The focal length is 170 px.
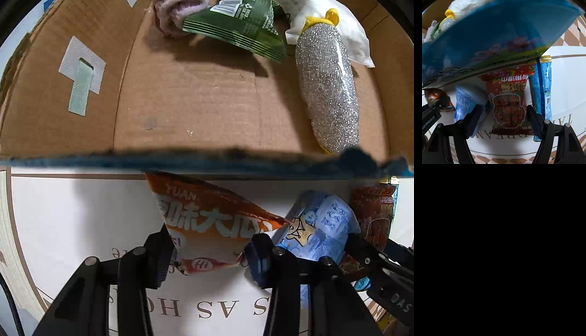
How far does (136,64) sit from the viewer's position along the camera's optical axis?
12.4 cm

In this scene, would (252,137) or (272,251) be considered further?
(252,137)

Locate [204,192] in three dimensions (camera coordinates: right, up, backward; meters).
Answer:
(-0.001, -0.012, -0.080)

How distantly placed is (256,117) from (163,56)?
9.8 centimetres

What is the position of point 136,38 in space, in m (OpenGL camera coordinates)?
(-0.071, 0.134, -0.124)

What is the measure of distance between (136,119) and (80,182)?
8.2 cm

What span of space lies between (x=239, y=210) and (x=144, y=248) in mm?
53

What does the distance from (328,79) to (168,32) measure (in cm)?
14.0

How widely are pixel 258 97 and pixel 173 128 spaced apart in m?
0.071

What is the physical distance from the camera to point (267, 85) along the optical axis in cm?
12.2

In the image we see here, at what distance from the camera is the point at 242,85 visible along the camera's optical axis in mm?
122

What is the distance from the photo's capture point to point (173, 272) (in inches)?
4.85

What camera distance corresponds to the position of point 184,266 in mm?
85

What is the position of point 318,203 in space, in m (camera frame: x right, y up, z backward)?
(0.077, -0.024, -0.096)

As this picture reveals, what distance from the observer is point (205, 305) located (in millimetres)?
121

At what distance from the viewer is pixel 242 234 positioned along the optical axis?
0.081 metres

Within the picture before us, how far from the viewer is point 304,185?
0.410 ft

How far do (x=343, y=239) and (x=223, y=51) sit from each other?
0.600 ft

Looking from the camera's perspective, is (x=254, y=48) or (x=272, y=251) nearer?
(x=272, y=251)

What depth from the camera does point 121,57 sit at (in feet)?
0.370

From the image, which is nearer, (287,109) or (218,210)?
(218,210)
